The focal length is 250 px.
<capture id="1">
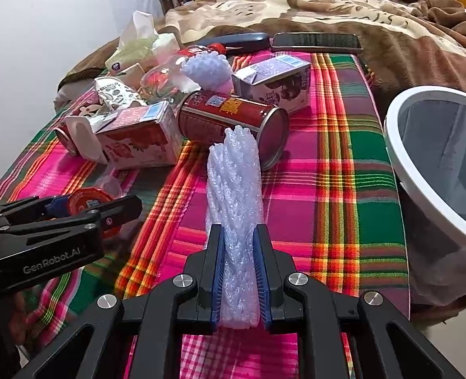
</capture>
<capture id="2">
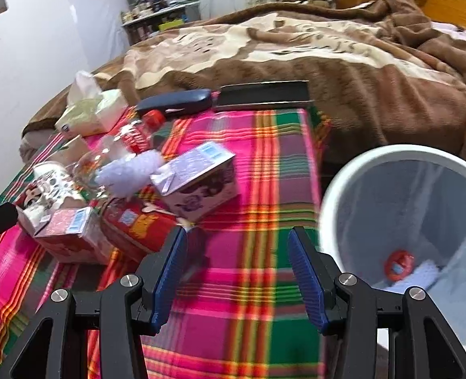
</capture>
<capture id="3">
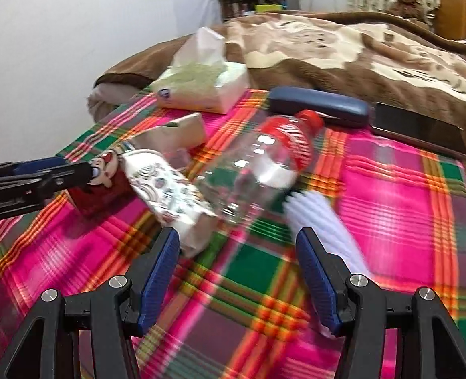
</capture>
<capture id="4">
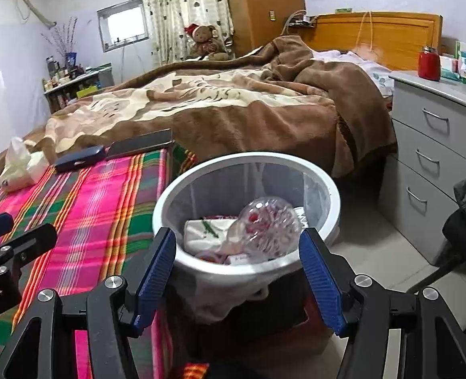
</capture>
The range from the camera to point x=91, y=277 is 0.235 m.
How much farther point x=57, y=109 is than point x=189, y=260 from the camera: 1.816 m.
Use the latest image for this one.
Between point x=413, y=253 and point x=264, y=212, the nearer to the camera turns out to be point x=264, y=212.
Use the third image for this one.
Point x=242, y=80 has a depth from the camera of 0.362 m.
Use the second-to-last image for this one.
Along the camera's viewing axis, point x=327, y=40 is 0.813 m out.
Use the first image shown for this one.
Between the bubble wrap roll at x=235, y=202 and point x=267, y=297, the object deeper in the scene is the bubble wrap roll at x=235, y=202.
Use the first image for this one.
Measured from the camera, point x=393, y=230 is 0.136 m away.
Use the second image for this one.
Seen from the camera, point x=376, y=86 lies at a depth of 0.491 m.
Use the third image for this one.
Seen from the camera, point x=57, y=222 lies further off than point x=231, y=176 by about 0.050 m.
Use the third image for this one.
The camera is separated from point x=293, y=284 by 0.165 m.
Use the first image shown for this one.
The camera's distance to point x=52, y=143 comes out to 0.328 m.
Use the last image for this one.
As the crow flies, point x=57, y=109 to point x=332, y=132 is 2.655 m.
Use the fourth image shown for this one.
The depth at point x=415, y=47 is 0.733 m.
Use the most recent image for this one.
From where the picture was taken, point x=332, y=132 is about 0.708 m away.
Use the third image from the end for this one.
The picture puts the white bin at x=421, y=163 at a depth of 0.231 m.
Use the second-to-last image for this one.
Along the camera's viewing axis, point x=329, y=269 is 0.084 m out.
